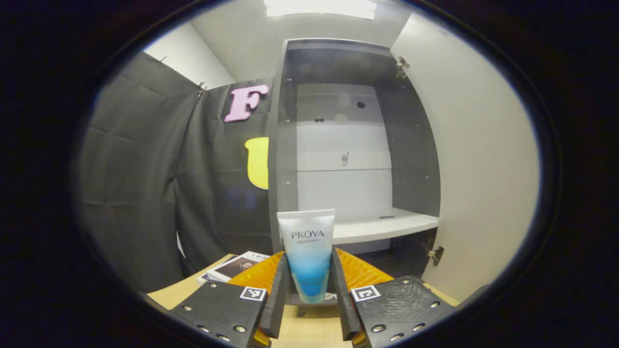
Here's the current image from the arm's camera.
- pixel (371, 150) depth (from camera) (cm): 15
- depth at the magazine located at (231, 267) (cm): 11
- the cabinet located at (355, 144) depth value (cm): 15
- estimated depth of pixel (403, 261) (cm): 10
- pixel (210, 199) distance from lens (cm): 20
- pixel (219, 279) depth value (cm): 8
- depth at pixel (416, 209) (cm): 10
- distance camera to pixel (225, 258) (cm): 18
